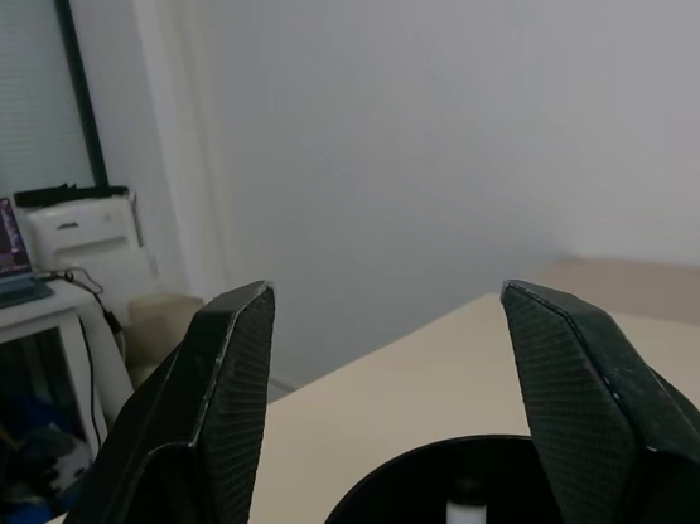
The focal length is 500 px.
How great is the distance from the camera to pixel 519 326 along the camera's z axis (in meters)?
0.098

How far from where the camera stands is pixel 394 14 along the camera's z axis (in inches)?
31.74

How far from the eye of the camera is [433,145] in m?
0.817

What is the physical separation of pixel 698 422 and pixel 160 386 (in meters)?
0.069

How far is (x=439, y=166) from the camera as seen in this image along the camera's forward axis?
0.819 metres

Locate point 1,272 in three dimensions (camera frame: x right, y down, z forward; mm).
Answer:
(-861, 27, 1206)

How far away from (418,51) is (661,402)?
81.8 cm

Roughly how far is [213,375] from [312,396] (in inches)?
13.85

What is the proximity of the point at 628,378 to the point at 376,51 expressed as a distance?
34.03 inches

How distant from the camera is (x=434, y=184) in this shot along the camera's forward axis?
32.75 inches

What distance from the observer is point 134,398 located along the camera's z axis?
6.6cm

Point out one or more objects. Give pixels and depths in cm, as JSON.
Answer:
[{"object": "white marker", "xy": [464, 517], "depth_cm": 15.1}]

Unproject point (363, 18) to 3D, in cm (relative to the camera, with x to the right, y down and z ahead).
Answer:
(2.4, -42.0, 84.4)

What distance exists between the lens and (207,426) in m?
0.062

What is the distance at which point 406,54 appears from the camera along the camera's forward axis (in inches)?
31.86
